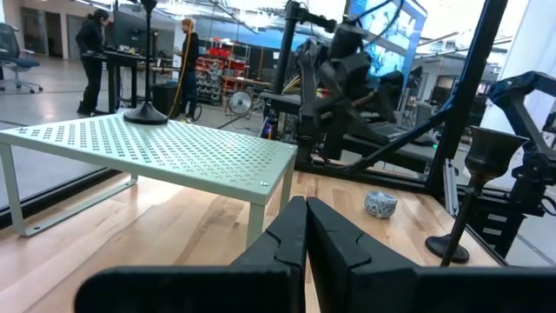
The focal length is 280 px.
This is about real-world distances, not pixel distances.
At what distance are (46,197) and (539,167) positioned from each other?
1010mm

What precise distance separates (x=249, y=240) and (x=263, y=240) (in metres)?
0.23

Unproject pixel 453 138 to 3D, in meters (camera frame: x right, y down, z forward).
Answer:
(0.462, -0.056, 0.743)

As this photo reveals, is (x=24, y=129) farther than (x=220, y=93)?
No

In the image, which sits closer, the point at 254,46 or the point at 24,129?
the point at 24,129

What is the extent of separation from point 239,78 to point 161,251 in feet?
12.10

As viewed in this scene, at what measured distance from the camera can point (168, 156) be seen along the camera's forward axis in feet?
1.11

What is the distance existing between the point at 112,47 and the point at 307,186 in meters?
3.31

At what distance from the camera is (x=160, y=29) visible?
343.4 cm

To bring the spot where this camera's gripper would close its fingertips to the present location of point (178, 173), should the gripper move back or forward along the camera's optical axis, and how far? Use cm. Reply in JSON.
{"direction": "forward", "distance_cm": 18.6}

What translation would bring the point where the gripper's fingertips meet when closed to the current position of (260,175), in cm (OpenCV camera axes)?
(-3.3, -0.1, 21.5)

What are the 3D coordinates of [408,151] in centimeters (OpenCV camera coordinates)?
(40.6, -2.5, 88.6)

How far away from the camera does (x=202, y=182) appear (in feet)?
0.95

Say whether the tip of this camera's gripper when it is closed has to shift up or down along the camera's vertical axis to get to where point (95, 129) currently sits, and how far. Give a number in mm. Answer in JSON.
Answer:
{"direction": "up", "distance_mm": 60}

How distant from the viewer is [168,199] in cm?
51.2

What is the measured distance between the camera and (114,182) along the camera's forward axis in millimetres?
538

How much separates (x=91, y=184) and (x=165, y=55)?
136.75 inches

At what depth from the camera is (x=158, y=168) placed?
29.9 centimetres

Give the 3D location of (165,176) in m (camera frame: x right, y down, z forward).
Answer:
(-0.123, 0.018, 0.299)

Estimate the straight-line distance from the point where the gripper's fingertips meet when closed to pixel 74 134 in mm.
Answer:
369

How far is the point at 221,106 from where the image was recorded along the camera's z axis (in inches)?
158.47

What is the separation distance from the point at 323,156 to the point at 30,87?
4.39m

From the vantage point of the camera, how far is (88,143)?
33.3 cm

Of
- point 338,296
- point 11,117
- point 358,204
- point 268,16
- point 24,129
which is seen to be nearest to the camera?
point 338,296

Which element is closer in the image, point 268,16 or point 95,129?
point 95,129

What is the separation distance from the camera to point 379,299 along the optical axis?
4.5 centimetres

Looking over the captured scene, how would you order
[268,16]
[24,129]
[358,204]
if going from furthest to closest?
[268,16] > [358,204] > [24,129]
